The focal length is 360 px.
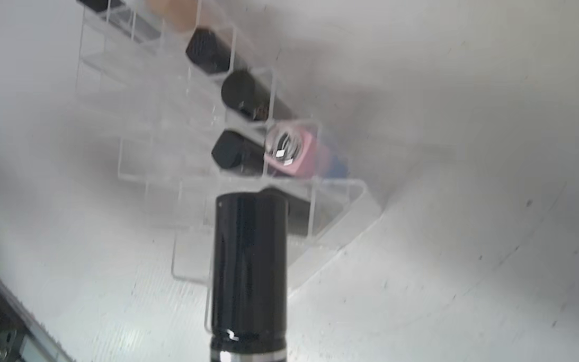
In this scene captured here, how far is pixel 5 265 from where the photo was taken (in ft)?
1.132

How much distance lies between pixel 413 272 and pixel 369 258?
2.5 cm

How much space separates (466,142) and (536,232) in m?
0.054

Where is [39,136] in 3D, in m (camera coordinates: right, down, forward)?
(-0.275, -0.046, 0.358)

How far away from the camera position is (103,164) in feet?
1.037

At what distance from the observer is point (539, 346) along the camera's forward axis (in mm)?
190

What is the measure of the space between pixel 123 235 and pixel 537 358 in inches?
11.38

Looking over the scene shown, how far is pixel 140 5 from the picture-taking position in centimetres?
24.8

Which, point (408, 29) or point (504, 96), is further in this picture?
point (408, 29)

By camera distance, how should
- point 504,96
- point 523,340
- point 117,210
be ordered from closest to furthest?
point 523,340 < point 504,96 < point 117,210

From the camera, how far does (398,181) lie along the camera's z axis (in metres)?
0.225

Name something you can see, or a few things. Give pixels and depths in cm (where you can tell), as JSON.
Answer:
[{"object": "clear stepped organizer", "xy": [168, 69]}, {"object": "black lipstick", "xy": [251, 285], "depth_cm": 9.4}]

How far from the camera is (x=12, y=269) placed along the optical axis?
0.340 m

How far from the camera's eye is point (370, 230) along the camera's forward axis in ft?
0.739

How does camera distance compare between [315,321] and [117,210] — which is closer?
[315,321]

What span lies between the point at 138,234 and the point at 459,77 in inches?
9.84

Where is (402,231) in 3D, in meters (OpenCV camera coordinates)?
(0.064, 0.029, 0.219)

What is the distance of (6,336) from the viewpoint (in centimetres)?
31.1
